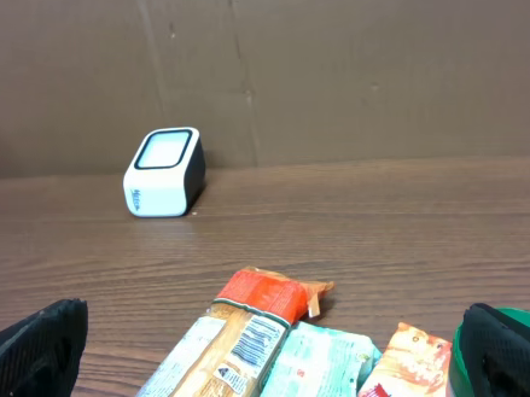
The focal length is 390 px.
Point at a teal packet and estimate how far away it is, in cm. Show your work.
Location: (325, 361)
Edges: (277, 358), (366, 377)
Size in the image = sqrt((366 - 277)**2 + (377 - 358)**2) = 91 px
Real size ~ 6.3 cm
Distance = focal length * real size / size in the image = 390 * 6.3 / 91 = 27.0 cm
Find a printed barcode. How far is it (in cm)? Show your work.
Location: (252, 349)
Edges: (245, 362), (270, 320)
Size in the image = sqrt((270 - 245)**2 + (362 - 320)**2) = 49 px
Real size ~ 3.6 cm
Distance = focal length * real size / size in the image = 390 * 3.6 / 49 = 28.7 cm
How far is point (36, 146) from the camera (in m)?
0.745
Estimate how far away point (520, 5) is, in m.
0.488
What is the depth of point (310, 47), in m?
0.563
